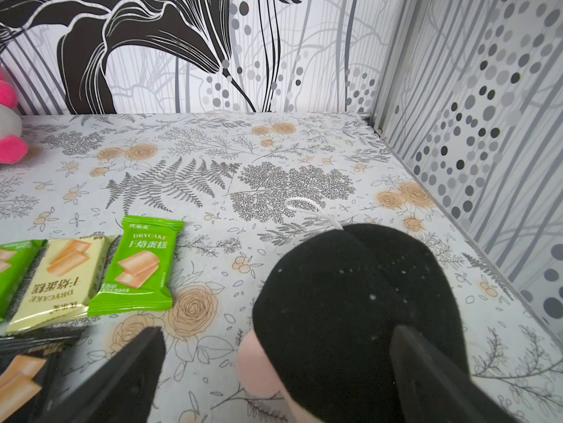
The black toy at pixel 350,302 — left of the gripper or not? No
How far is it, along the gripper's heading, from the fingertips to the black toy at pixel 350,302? The black toy at pixel 350,302: 14 mm.
